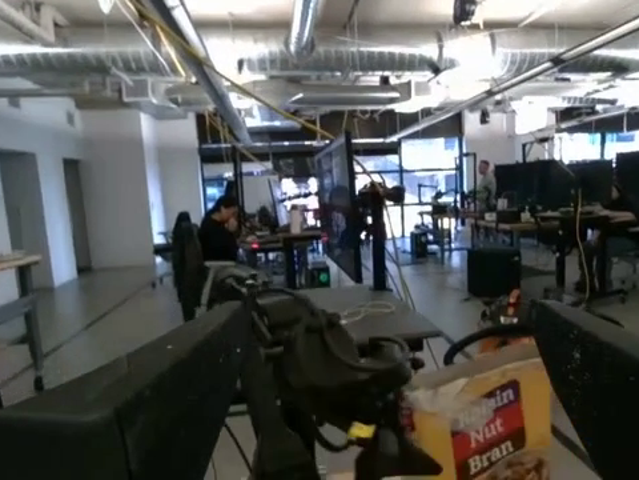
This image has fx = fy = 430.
> Check which of the spot at pixel 286,431 and the spot at pixel 65,350 is farther from the camera.
The spot at pixel 65,350
> From the camera, how far is the spot at pixel 345,27? Round it.
15 ft
> I'm trying to tell which is farther from the camera, the spot at pixel 334,71 or the spot at pixel 276,139.
The spot at pixel 276,139
> Compute the depth of the spot at pixel 405,131 in camera coordinates. Round it.
18 ft
> What's the 3D distance the spot at pixel 276,139 to the spot at pixel 92,287? Round it.
10 ft
